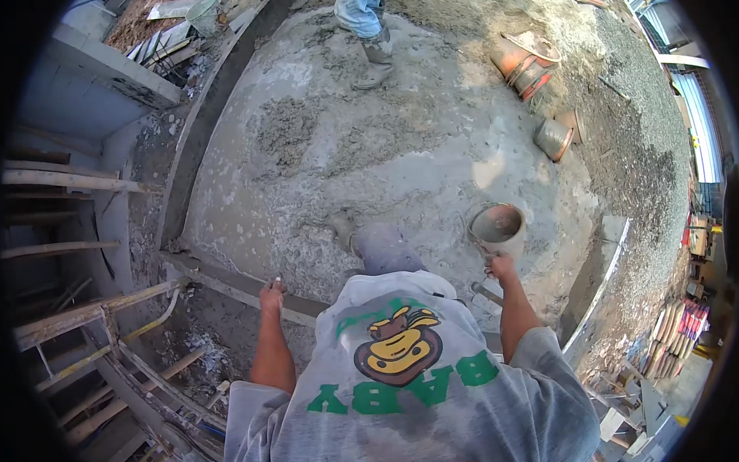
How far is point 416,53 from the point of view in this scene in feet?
3.653

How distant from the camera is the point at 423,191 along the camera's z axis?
1184mm

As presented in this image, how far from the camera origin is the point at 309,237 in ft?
3.834

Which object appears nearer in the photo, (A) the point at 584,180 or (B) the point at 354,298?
(B) the point at 354,298

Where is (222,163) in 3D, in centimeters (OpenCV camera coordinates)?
(-77.5, -35.4, 107.3)

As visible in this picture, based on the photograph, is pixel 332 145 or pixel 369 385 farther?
pixel 332 145

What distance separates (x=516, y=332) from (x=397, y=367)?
273 mm

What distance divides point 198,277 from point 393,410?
1116mm

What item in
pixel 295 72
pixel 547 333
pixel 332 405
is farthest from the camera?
pixel 295 72

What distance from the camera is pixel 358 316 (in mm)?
386

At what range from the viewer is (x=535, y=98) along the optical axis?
1.066 m

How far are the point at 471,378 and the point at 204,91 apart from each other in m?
1.419

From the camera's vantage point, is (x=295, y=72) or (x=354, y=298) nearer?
(x=354, y=298)

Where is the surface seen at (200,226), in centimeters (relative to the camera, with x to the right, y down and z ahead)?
(-92.1, -2.2, 109.4)

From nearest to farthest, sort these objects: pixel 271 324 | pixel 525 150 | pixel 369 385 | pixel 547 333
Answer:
pixel 369 385, pixel 547 333, pixel 271 324, pixel 525 150

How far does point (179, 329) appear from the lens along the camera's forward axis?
49.21 inches

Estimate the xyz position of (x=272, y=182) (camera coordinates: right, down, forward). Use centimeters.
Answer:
(-46.5, -23.2, 109.0)

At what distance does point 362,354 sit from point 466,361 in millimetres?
122

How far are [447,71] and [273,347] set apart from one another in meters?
1.468

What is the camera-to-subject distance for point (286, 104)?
102.8 centimetres

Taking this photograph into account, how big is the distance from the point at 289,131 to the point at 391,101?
553 millimetres

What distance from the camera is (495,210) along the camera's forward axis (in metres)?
1.103

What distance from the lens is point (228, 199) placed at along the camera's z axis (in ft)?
3.583
